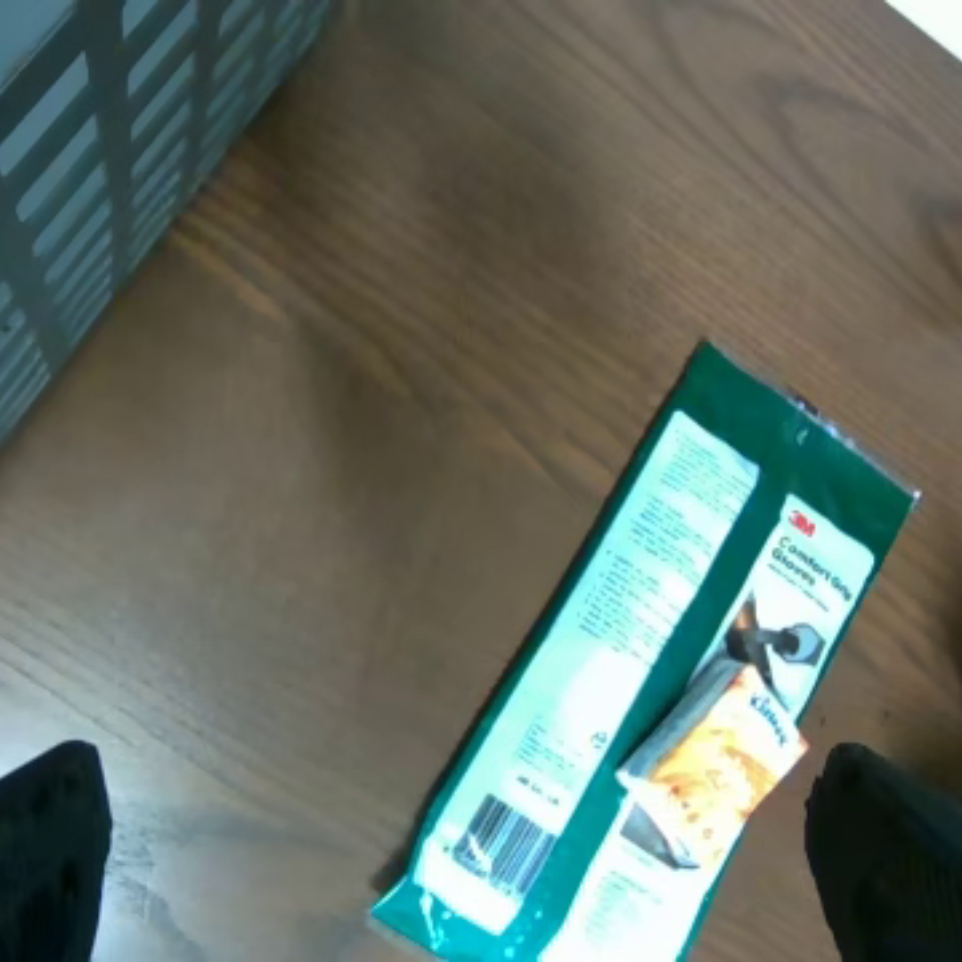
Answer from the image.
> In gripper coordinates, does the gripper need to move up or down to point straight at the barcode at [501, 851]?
Down.
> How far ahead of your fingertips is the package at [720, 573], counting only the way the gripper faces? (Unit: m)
Around 0.275 m.
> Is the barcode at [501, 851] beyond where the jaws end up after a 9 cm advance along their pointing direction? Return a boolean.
True
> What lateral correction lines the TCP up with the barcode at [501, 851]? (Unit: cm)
Right by 1.6 cm.
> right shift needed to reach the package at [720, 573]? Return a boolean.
True
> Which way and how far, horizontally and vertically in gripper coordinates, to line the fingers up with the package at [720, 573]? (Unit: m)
Right by 0.119 m, down by 0.144 m.
